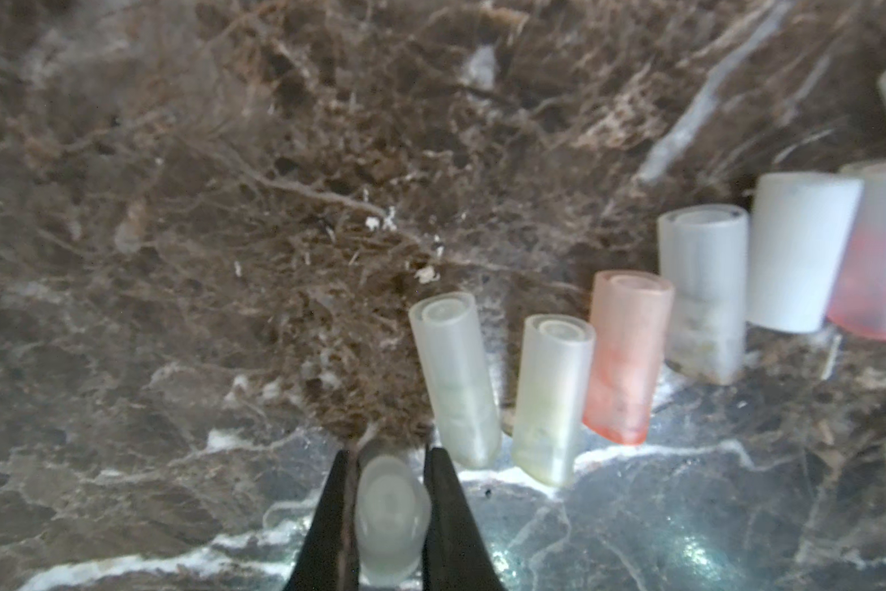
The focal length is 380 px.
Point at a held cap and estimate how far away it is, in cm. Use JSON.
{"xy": [390, 521], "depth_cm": 7.0}
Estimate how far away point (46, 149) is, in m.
0.08
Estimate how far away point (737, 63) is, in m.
0.08
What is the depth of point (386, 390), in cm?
9.8
